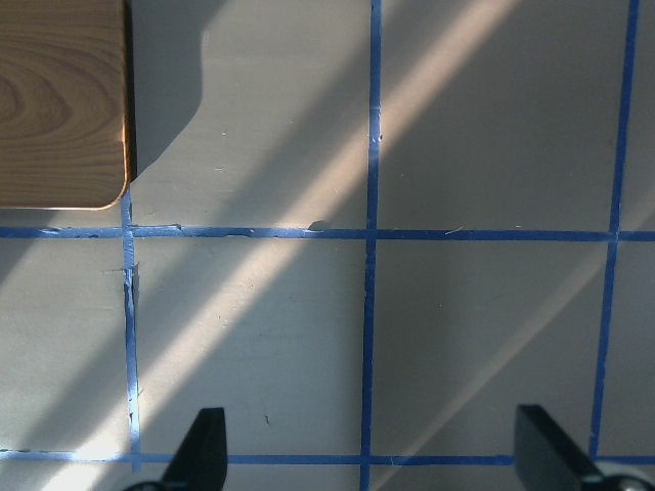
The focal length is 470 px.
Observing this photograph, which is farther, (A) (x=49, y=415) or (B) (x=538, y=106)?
(A) (x=49, y=415)

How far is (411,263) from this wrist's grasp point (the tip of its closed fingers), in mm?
321

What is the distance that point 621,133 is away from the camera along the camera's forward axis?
457mm

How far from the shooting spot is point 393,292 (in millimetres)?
475

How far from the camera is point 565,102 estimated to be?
17.85 inches

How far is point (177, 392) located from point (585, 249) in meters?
0.44

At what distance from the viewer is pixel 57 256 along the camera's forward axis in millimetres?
469

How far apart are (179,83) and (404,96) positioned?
0.21 meters

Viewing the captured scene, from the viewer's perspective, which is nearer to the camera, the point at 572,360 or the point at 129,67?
the point at 129,67

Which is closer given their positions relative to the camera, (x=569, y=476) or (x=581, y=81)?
(x=569, y=476)

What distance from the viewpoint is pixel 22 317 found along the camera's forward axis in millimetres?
477

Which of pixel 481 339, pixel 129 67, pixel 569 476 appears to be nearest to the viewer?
pixel 569 476

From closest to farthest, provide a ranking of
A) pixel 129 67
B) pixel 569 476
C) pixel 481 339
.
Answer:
pixel 569 476 < pixel 129 67 < pixel 481 339

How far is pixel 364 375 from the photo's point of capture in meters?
0.49

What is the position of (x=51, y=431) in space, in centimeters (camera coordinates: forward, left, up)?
(49.2, 29.3, -19.5)

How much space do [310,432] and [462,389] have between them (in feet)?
0.54

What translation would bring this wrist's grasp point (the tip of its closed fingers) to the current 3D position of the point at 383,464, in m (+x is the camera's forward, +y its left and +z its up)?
(0.338, -0.042, -0.174)

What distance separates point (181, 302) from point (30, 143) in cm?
20.9

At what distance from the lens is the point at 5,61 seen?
443 mm

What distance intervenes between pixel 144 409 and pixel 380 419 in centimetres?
24.4

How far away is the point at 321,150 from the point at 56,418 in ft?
1.28

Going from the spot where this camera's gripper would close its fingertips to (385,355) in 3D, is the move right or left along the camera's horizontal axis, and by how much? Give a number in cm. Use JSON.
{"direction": "right", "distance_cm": 4.3}

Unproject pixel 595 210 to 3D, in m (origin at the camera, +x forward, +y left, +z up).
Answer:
(0.466, -0.259, 0.034)

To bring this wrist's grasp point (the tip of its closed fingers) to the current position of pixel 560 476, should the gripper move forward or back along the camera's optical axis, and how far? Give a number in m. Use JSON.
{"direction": "back", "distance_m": 0.044}

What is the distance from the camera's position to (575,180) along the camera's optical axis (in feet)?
1.52

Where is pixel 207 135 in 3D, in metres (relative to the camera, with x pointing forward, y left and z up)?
(0.456, 0.120, 0.105)

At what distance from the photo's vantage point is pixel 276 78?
0.45 meters
